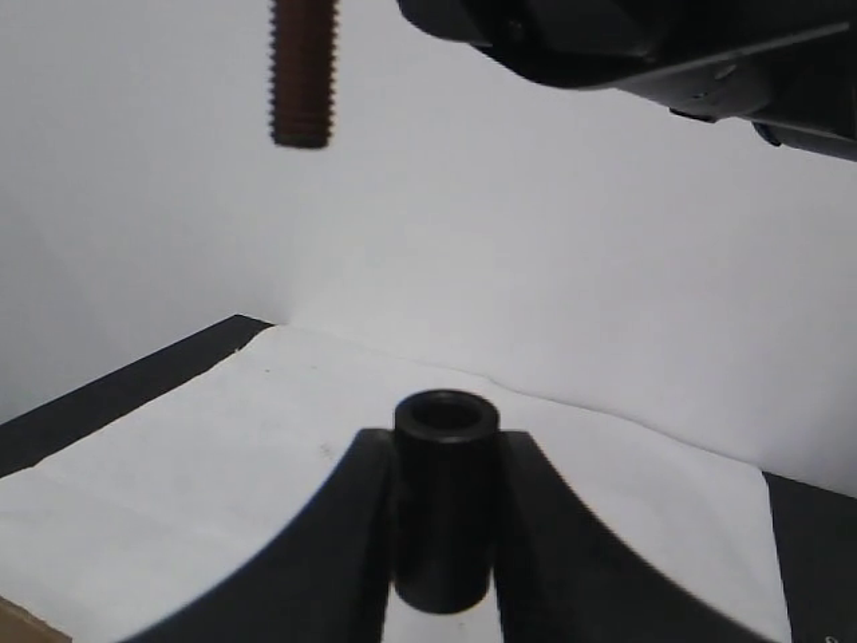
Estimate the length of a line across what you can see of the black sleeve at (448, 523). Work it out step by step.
Actual size: about 3.6 cm
Opposite edges: (447, 390), (449, 614)
Size in the image = sqrt((449 - 447)^2 + (614 - 390)^2) = 224 px
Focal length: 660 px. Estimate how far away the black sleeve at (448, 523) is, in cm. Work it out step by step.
Distance = focal length * actual size / size in the image = 660 * 3.6 / 224 = 10.6 cm
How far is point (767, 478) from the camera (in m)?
0.668
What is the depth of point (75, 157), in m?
0.881
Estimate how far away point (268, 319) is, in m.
0.870
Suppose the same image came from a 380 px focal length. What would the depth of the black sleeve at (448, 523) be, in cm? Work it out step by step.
Distance = focal length * actual size / size in the image = 380 * 3.6 / 224 = 6.1 cm
